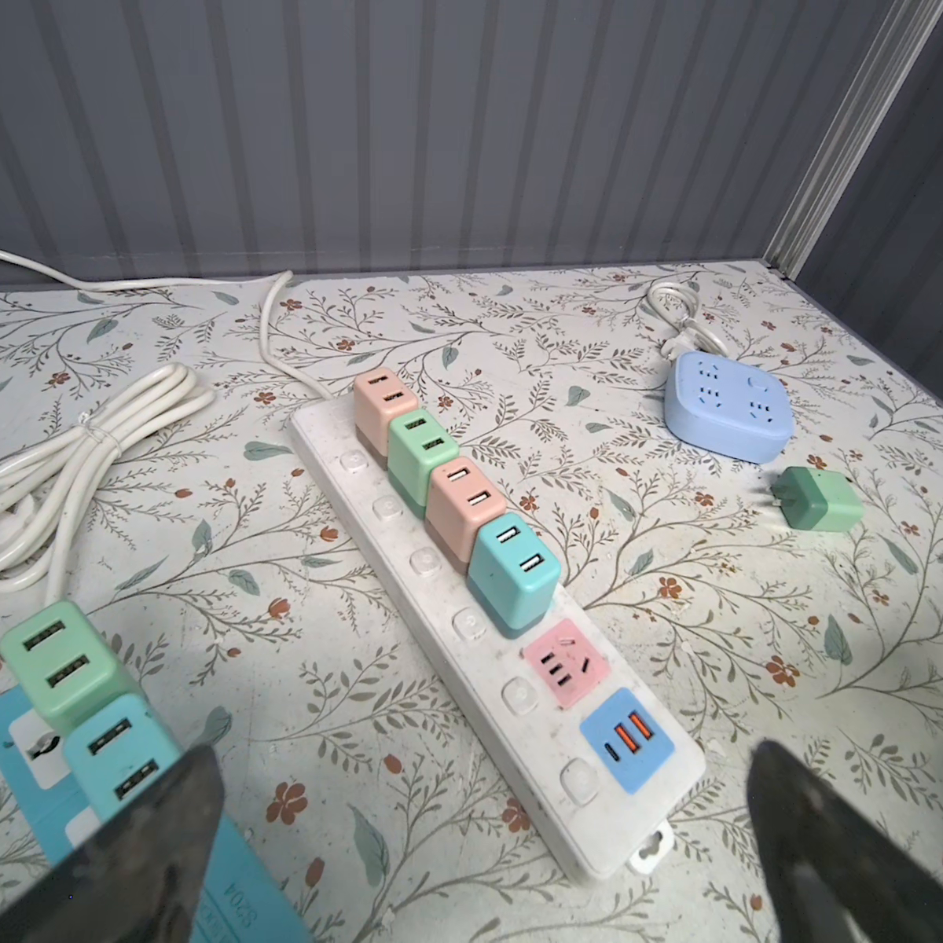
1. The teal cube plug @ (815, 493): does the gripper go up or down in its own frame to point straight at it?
down
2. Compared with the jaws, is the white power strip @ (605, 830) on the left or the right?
right
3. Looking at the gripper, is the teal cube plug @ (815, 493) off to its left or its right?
right
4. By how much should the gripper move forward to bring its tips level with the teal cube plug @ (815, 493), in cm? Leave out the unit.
27.3
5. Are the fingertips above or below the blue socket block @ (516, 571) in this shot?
below
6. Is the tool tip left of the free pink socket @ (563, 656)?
yes
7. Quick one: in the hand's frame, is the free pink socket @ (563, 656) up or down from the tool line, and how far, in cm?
down: 11.2
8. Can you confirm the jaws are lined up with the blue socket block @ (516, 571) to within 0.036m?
no
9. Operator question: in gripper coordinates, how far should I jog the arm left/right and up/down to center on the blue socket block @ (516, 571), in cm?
right: 1.8 and down: 6.0
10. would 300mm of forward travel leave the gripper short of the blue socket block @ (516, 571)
no
